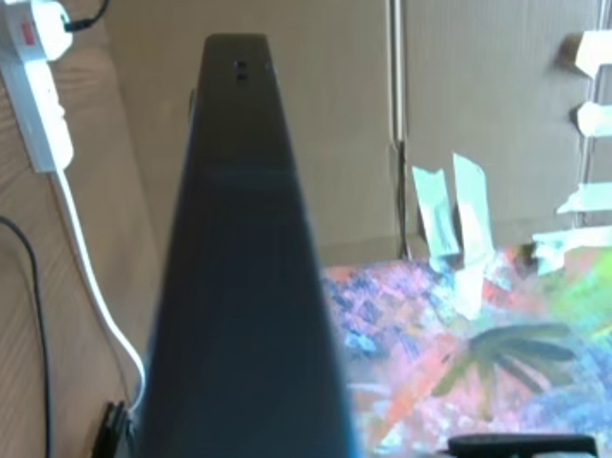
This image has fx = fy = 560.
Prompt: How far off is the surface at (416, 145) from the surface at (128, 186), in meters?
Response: 0.475 m

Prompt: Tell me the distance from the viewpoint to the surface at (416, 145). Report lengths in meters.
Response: 0.966 m

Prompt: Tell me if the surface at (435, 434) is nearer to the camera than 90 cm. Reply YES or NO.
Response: NO

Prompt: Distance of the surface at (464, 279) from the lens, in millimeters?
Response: 1081 mm

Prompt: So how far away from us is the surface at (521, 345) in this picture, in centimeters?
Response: 115.0 cm

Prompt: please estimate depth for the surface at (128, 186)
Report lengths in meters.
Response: 0.849 m

